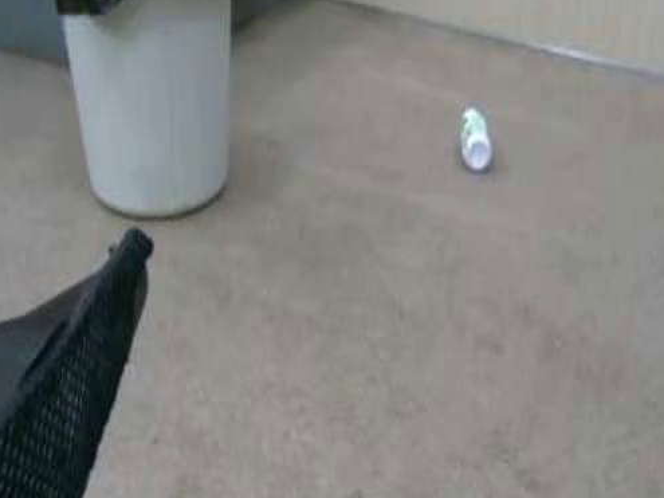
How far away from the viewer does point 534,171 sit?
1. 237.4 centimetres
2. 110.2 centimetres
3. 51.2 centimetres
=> 2
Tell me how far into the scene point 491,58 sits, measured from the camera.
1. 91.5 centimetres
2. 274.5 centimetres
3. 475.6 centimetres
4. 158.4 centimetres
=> 4
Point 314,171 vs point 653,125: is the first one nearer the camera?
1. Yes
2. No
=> 1
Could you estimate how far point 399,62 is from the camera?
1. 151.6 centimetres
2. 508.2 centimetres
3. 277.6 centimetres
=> 1
